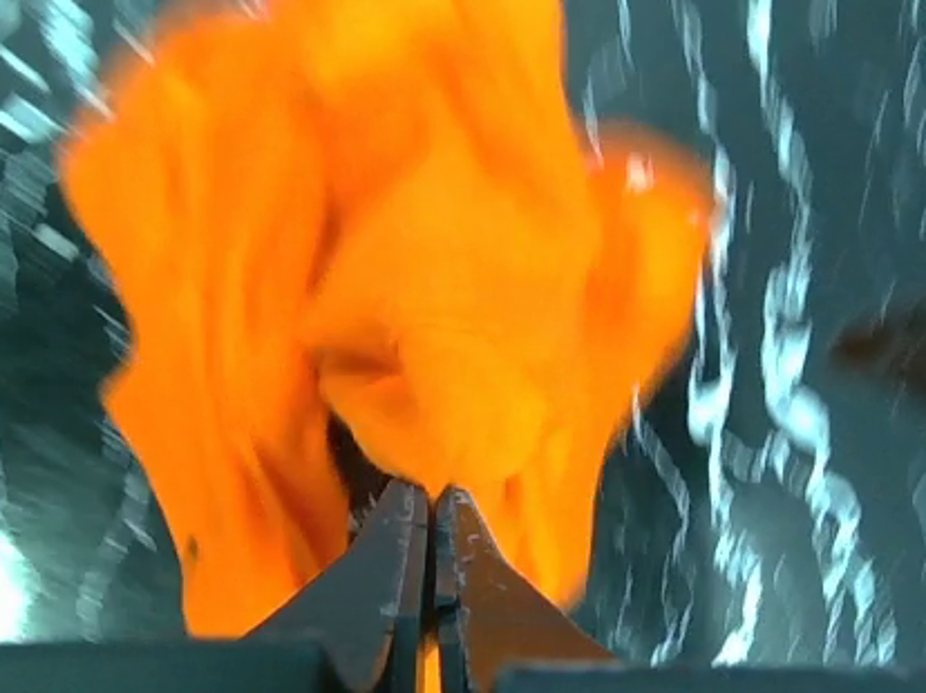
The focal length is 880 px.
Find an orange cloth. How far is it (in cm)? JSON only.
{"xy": [341, 193], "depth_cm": 32.8}
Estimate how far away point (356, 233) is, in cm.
32.5
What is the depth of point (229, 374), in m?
0.311
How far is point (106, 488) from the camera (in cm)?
31.2
